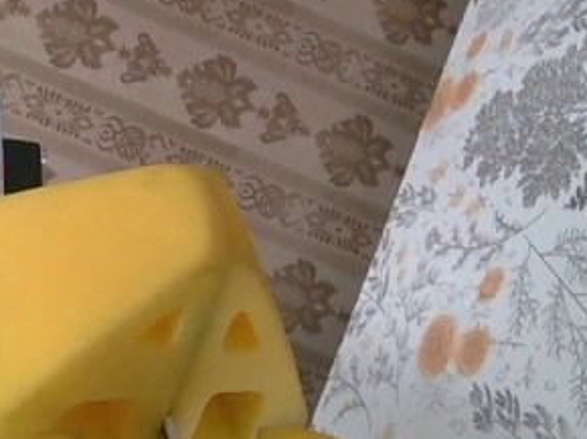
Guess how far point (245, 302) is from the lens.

roughly 3.7 in

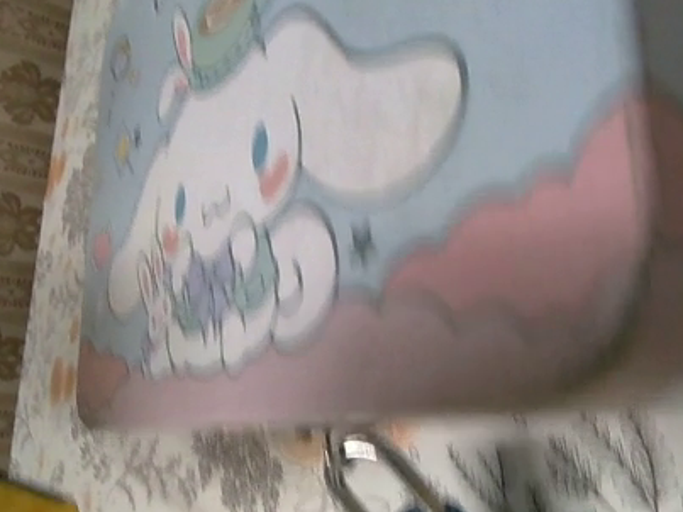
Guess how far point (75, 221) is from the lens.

roughly 21.1 in

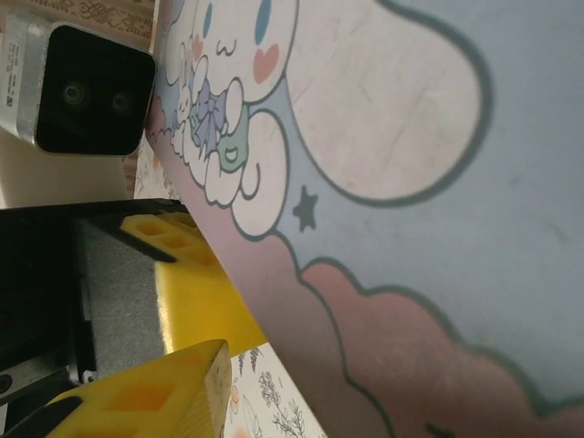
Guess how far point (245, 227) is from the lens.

roughly 2.6 in

